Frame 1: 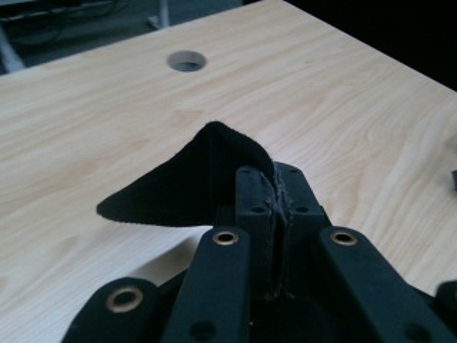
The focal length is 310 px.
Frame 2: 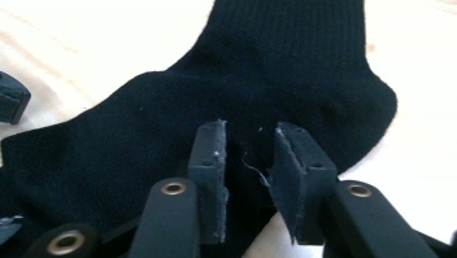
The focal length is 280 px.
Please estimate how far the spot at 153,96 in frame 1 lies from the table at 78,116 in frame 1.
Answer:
0.080 m
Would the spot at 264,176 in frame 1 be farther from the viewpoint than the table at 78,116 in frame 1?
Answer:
no
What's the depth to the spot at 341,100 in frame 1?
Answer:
0.365 m
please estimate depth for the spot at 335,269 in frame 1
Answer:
0.064 m
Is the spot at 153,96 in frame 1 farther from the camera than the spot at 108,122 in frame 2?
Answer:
yes
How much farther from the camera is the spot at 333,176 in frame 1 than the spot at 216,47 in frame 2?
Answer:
0.166 m
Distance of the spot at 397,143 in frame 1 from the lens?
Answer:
0.324 m
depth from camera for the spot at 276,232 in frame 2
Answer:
0.091 m
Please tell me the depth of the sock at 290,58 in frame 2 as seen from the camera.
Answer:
0.123 m
